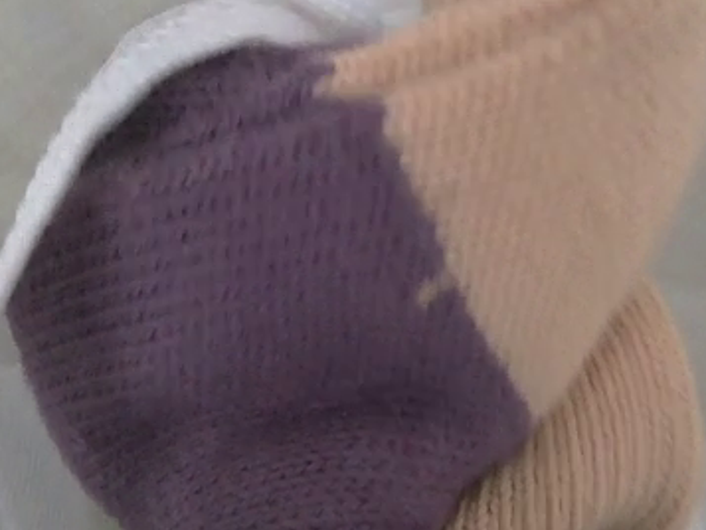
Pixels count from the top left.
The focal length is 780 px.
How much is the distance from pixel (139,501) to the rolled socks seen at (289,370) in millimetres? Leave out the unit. 21
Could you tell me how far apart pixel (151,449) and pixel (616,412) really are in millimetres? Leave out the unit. 49
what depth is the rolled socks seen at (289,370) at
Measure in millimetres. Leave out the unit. 77
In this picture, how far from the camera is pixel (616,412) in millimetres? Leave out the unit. 83
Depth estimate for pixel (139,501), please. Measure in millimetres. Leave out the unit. 79
